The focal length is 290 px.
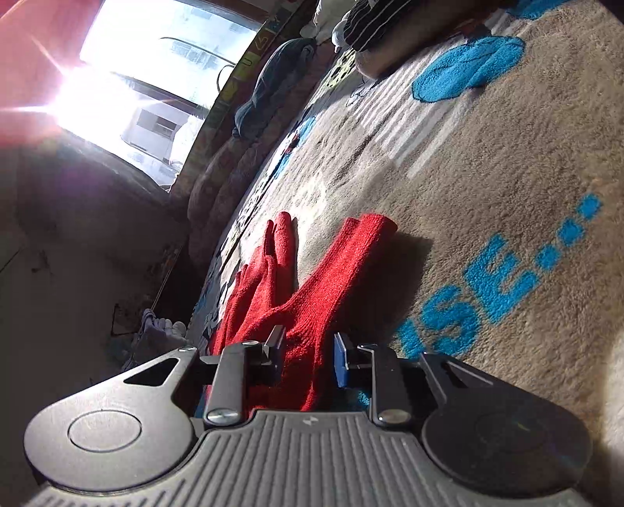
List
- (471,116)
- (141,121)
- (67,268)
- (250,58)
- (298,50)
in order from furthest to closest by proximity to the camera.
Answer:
(67,268)
(141,121)
(250,58)
(298,50)
(471,116)

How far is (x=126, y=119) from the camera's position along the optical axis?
152.9cm

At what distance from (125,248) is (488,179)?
8.038 ft

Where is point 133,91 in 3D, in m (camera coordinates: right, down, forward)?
(-1.172, -1.158, 1.430)

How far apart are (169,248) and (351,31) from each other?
201.4 centimetres

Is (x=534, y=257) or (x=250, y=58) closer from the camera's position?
(x=534, y=257)

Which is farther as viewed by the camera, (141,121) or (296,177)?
(141,121)

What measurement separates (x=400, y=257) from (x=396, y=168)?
2.92 inches

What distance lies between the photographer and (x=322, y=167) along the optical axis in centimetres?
35.0

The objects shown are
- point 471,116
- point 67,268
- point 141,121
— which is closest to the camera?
point 471,116

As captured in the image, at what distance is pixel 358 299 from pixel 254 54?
5.445ft

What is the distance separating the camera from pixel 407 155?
0.17m

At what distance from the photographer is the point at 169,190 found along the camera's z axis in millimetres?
1692

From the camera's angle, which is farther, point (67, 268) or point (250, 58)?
point (67, 268)

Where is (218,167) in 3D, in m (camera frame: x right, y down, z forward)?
(-0.447, -0.485, 1.355)

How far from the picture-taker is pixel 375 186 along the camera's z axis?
199mm

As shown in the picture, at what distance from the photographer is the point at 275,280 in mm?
256

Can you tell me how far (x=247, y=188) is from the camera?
50.11 inches

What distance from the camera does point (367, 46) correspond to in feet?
0.88

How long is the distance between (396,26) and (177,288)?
5.994ft

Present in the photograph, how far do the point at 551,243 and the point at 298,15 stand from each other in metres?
1.72

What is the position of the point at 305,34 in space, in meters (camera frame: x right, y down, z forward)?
(-0.012, -1.034, 1.003)

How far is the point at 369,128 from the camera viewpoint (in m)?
0.26
